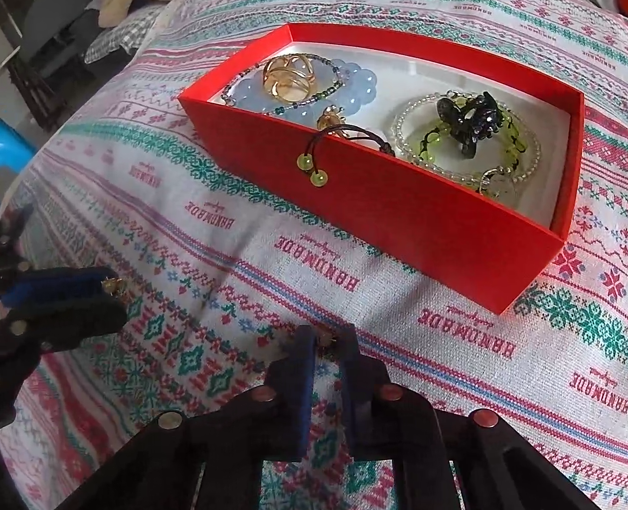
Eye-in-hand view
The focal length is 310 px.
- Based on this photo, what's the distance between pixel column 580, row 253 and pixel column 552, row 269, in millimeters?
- 20 mm
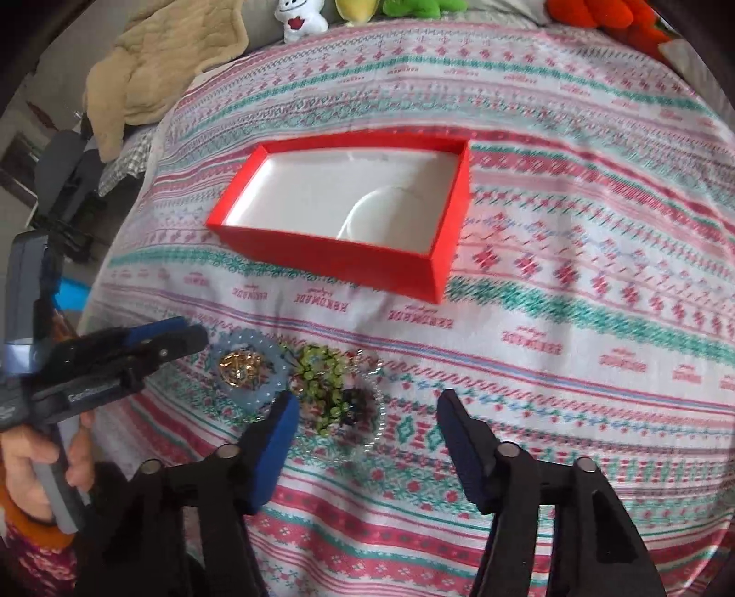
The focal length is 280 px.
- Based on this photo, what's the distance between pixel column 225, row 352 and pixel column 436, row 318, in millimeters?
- 167 mm
